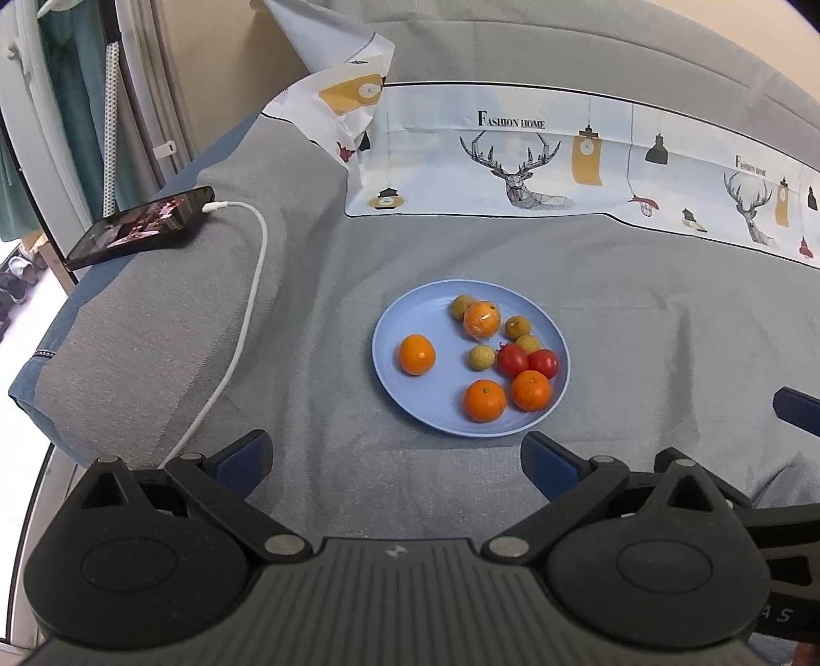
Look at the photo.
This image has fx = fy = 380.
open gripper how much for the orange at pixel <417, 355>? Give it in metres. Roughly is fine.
~0.04 metres.
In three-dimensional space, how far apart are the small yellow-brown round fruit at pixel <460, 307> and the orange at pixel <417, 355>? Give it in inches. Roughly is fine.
~3 inches.
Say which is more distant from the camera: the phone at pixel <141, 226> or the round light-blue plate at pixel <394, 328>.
The round light-blue plate.
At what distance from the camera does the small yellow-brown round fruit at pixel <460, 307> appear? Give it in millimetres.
~401 millimetres.
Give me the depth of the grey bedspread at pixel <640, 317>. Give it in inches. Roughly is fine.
~16 inches.
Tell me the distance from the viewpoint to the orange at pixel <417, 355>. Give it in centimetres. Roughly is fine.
~35 centimetres.
